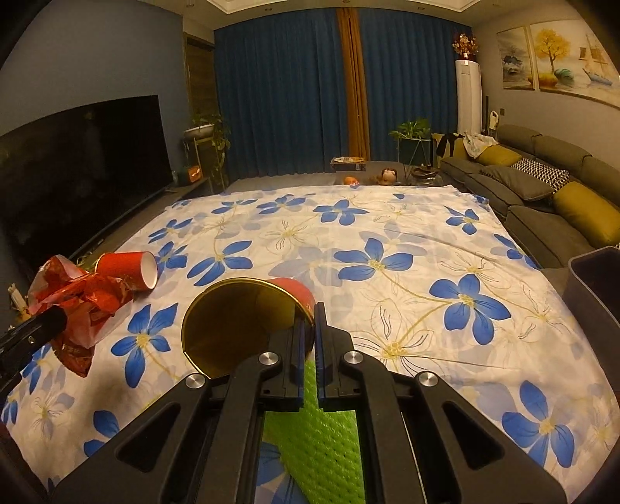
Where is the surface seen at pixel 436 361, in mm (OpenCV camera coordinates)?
(109, 91, 167)

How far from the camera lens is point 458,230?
1.133 feet

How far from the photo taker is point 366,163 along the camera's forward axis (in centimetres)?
181.4

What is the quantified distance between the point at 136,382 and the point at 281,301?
0.596 ft

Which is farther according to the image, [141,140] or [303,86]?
[303,86]

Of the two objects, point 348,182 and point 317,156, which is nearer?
point 348,182

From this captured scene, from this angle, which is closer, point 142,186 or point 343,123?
point 142,186

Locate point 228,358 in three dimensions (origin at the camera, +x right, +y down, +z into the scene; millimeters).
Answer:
(-49, 64, 132)

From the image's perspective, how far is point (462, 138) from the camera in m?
2.029

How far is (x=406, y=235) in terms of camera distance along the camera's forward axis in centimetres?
34.4

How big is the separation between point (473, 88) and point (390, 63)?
3.701ft

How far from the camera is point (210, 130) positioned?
1.945 meters

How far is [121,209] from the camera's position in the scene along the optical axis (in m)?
1.242

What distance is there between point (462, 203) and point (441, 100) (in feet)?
10.104

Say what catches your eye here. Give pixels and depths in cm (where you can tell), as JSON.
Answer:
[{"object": "green foam net sleeve", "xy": [318, 438]}, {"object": "dark bin", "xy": [597, 283]}, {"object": "red paper cup", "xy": [240, 322], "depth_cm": 13.5}, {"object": "grey sofa", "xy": [543, 194]}]

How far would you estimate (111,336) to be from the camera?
0.678ft

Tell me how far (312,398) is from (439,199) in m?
0.470

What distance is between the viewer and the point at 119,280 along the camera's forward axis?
132 millimetres
